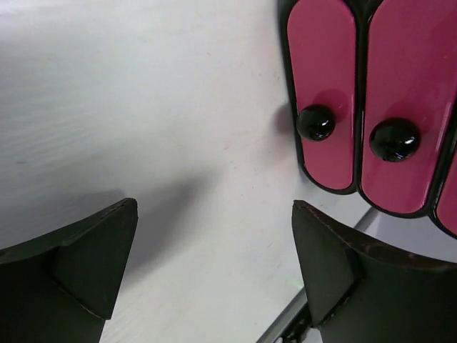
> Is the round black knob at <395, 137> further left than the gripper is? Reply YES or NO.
NO
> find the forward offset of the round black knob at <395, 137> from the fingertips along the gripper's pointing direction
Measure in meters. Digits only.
0.057
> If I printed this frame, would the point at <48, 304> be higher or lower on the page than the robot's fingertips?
lower
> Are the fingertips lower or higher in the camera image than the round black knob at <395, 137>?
lower
